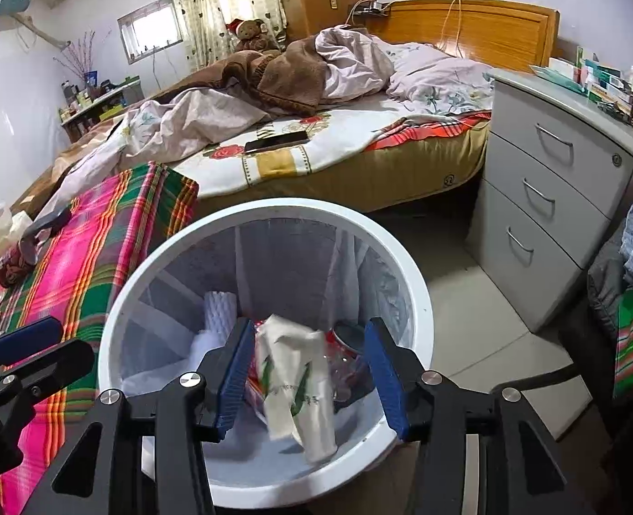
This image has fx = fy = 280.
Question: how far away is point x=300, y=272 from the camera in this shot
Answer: Close to 0.275 meters.

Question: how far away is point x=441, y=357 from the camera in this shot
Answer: Close to 0.612 meters.

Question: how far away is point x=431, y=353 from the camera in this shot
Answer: Close to 0.134 meters.

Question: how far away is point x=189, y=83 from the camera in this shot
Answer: Close to 0.680 meters.

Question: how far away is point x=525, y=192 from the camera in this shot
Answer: Close to 0.507 meters.

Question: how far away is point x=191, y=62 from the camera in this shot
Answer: Close to 1.846 meters.

